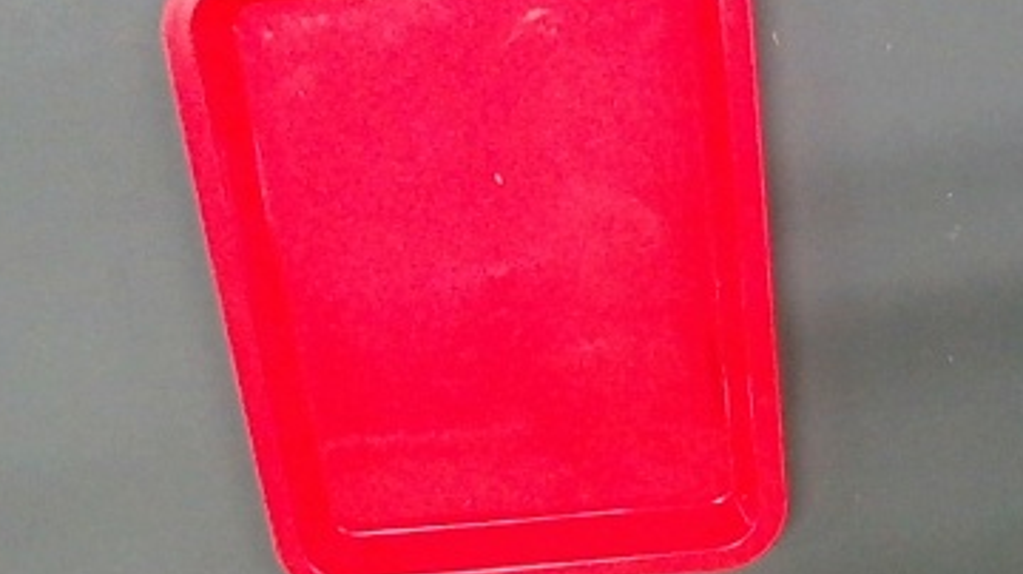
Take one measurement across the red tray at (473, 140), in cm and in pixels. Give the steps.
Actual size ≈ 26.5 cm
Edge pixels: (218, 288), (766, 227)
Size in the image = sqrt((766 - 218)^2 + (288 - 227)^2) = 551 px
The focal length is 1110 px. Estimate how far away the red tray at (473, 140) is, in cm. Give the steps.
Depth = focal length * actual size / size in the image = 1110 * 26.5 / 551 = 53.4 cm
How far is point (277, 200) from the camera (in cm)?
54.0
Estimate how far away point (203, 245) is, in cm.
54.9
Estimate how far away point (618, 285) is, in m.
0.551
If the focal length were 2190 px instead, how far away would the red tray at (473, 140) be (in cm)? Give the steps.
Depth = focal length * actual size / size in the image = 2190 * 26.5 / 551 = 105.3 cm
